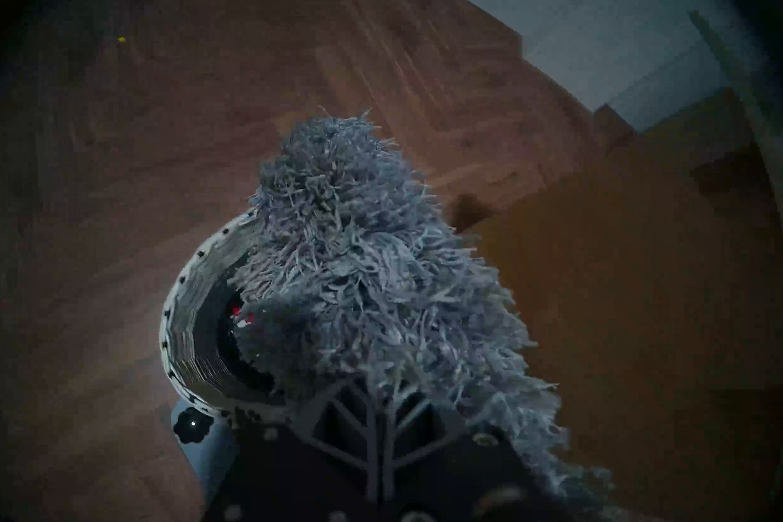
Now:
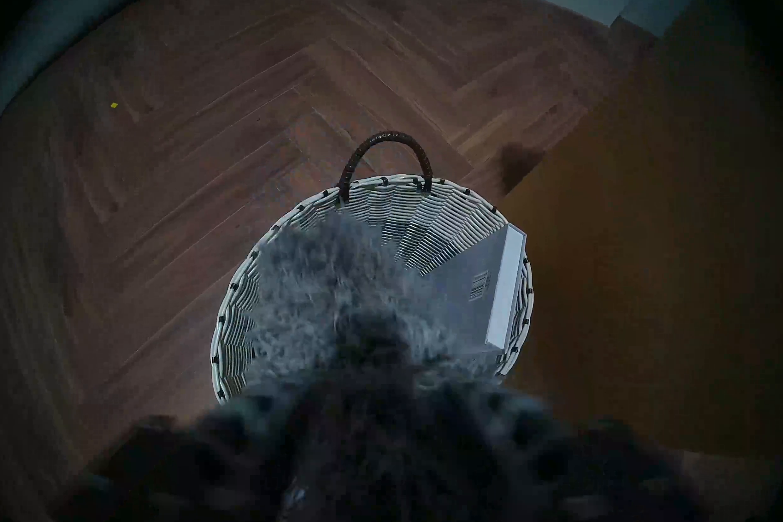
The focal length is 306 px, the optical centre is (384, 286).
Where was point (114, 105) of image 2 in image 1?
[121, 41]
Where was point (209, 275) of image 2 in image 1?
[165, 232]
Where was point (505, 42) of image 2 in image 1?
[494, 102]
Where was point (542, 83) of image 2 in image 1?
[512, 148]
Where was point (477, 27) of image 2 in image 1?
[474, 80]
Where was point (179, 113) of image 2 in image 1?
[180, 70]
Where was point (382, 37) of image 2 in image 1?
[388, 62]
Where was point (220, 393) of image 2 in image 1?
[164, 345]
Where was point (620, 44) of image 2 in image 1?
[596, 130]
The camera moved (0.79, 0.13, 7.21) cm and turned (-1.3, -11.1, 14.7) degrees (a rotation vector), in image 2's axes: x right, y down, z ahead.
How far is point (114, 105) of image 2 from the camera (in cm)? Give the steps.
Match in image 1: (121, 41)
Lens distortion: too large to triangulate
Depth by eye ~ 71.3 cm
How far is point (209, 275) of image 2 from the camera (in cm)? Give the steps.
Match in image 1: (165, 232)
Lens distortion: too large to triangulate
Depth by eye ~ 65.0 cm
